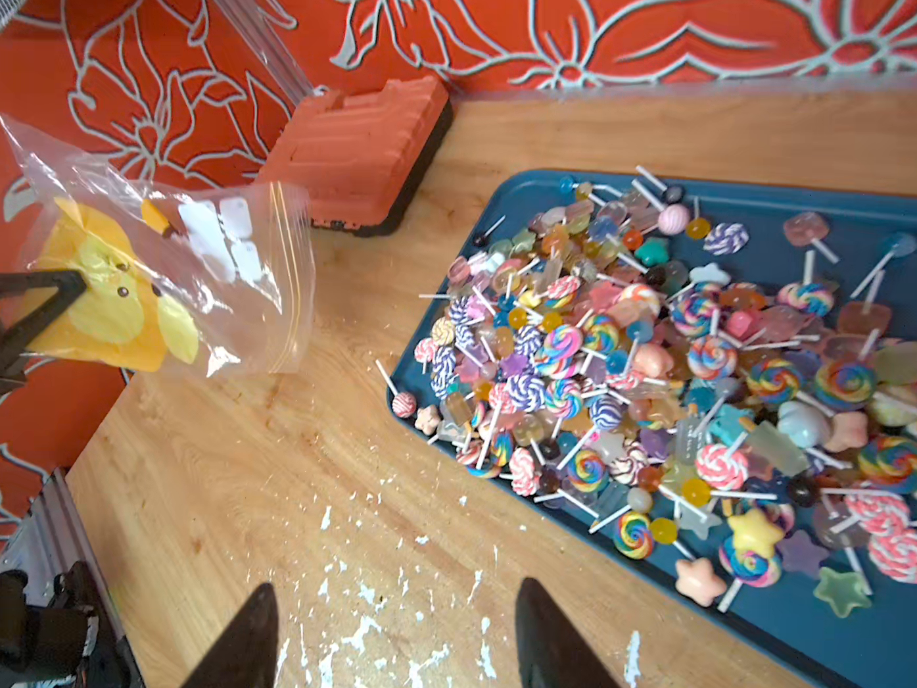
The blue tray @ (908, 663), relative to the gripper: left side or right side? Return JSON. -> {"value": "right"}
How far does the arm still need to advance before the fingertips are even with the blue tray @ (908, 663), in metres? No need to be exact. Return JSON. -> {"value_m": 0.06}
